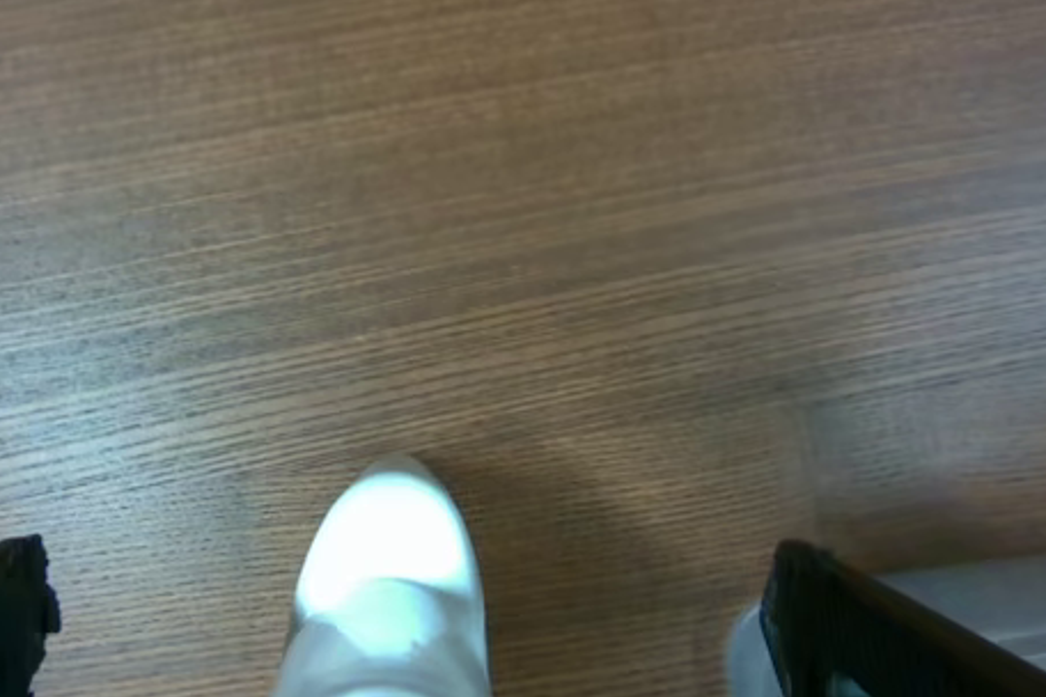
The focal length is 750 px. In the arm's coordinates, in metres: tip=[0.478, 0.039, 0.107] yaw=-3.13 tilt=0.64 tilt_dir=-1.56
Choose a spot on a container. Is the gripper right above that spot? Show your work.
Container: pixel (985, 608)
Where the gripper would land: (410, 505)
Gap right in the image ≈ 0.164 m
Gap up in the image ≈ -0.028 m
Image right, in the arm's axes = (cos(yaw), sin(yaw)) = (cos(-3.13), sin(-3.13)) = (-1.000, -0.012)
Image up, in the arm's axes = (-sin(yaw), cos(yaw)) = (0.012, -1.000)
Move = gap right * image right + gap up * image up = 0.164 * (-1.000, -0.012) + (-0.028) * (0.012, -1.000) = (-0.164, 0.026) m
Target = tip + move = (0.478, 0.039) + (-0.164, 0.026) = (0.314, 0.065) m
Length of the move = sqrt((-0.164)^2 + 0.026^2) = 0.166 m
Lined up (within 0.02 m)? 0.166 >= 0.02, so no
